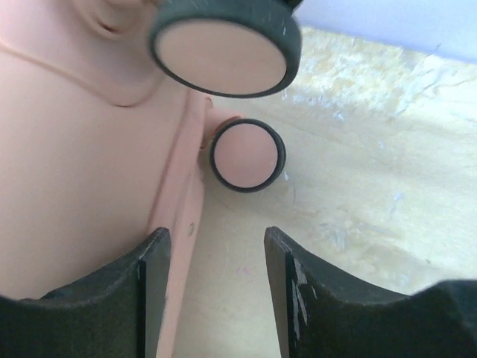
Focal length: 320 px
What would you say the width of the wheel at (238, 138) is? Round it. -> Approximately 0.06 m
